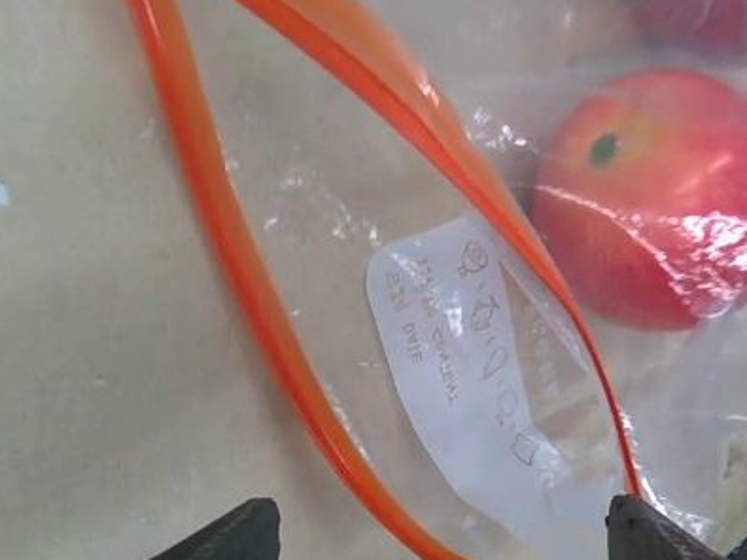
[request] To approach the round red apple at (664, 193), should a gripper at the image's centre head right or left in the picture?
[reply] right
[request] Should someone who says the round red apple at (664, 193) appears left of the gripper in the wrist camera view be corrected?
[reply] yes
